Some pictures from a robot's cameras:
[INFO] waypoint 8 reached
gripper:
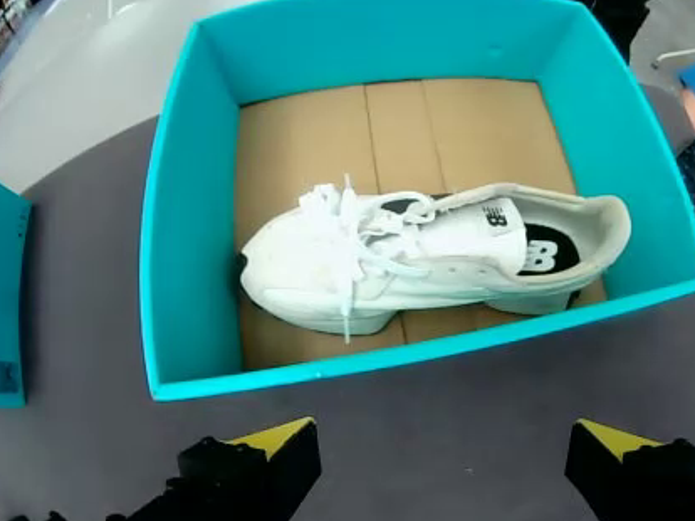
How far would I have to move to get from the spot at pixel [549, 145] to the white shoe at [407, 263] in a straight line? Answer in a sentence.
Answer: The distance of the spot at pixel [549, 145] from the white shoe at [407, 263] is about 252 mm.
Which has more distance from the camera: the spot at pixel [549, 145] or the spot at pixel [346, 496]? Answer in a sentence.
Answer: For the spot at pixel [346, 496] versus the spot at pixel [549, 145], the deeper object is the spot at pixel [549, 145].
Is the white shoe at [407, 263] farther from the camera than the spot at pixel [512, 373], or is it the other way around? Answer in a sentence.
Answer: Of the white shoe at [407, 263] and the spot at pixel [512, 373], the one with the larger depth is the spot at pixel [512, 373].
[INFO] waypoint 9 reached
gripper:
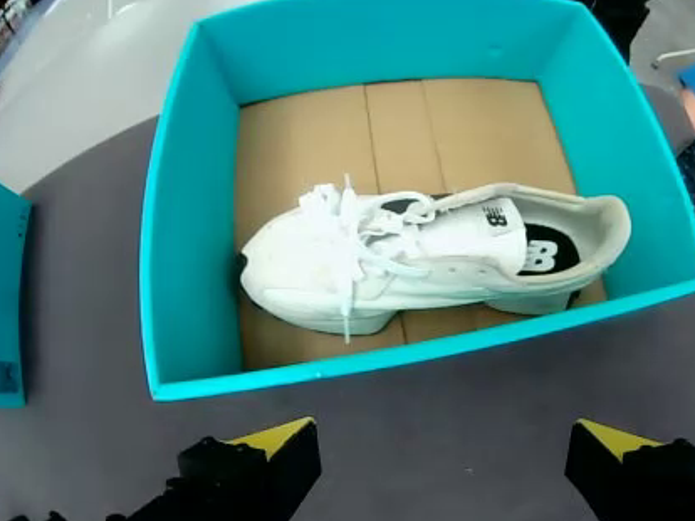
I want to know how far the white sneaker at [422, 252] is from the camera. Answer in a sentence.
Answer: The depth of the white sneaker at [422, 252] is 219 mm.
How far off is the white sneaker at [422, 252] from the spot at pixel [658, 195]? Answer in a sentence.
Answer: As the crow flies, the spot at pixel [658, 195] to the white sneaker at [422, 252] is 199 mm.
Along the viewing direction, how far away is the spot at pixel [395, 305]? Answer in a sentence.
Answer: The estimated depth of the spot at pixel [395, 305] from the camera is 228 mm.
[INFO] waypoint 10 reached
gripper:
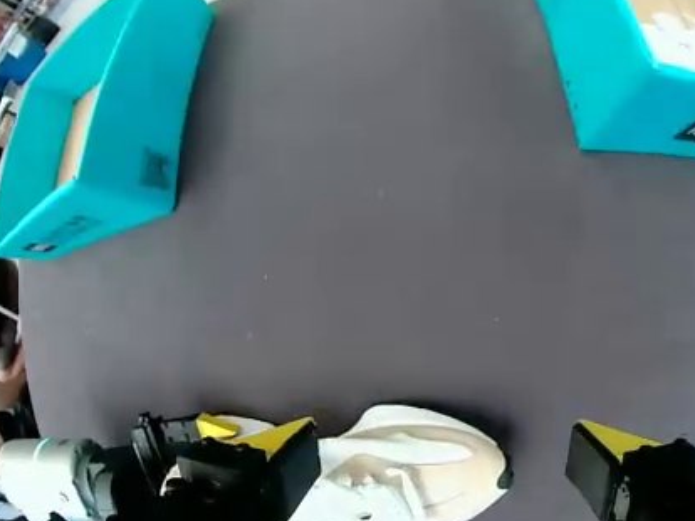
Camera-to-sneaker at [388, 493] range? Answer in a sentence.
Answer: The sneaker at [388, 493] sits 189 mm from the camera.
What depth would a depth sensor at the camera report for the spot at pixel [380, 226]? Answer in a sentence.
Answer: From the viewpoint of this photo, the spot at pixel [380, 226] is 293 mm away.
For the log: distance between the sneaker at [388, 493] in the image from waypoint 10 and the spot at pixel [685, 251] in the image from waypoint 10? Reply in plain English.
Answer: Straight-line distance, the sneaker at [388, 493] in the image from waypoint 10 to the spot at pixel [685, 251] in the image from waypoint 10: 327 mm.
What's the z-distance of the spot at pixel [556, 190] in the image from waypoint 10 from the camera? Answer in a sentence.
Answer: The range from the camera to the spot at pixel [556, 190] in the image from waypoint 10 is 254 mm.
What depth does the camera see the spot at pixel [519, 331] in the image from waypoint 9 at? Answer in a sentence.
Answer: The distance between the camera and the spot at pixel [519, 331] in the image from waypoint 9 comes out to 155 mm.
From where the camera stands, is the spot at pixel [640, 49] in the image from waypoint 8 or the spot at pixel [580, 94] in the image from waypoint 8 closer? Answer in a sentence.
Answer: Of the two, the spot at pixel [640, 49] in the image from waypoint 8 and the spot at pixel [580, 94] in the image from waypoint 8, the one nearest the camera is the spot at pixel [580, 94] in the image from waypoint 8.
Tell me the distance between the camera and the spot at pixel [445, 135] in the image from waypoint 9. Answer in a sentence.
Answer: The estimated depth of the spot at pixel [445, 135] in the image from waypoint 9 from the camera is 338 mm.
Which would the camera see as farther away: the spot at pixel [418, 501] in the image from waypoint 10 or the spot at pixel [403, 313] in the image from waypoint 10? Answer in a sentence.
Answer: Depth comparison of the spot at pixel [418, 501] in the image from waypoint 10 and the spot at pixel [403, 313] in the image from waypoint 10: the farther is the spot at pixel [403, 313] in the image from waypoint 10.
